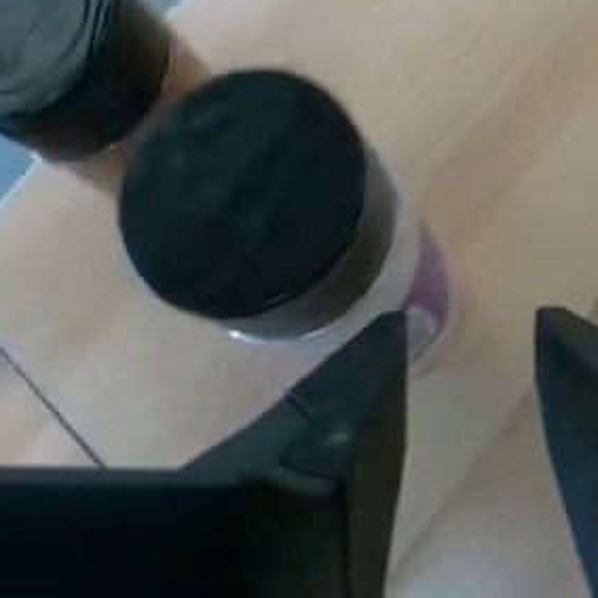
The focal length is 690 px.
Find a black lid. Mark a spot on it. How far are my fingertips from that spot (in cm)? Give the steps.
Where the fingertips would meet: pixel (465, 343), depth ≈ 11.0 cm
Black lid: pixel (244, 178), depth ≈ 11.1 cm
Ahead = object depth - fingertip depth = 11.1 - 11.0 = 0.1 cm
Right of the fingertips ≈ -3.6 cm
Down from the fingertips ≈ -2.6 cm
Distance = √(ahead² + right² + down²) = √(0.1² + (-3.6)² + (-2.6)²) = 4.4 cm
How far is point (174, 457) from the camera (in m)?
0.216
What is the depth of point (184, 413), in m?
0.219
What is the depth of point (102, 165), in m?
0.157
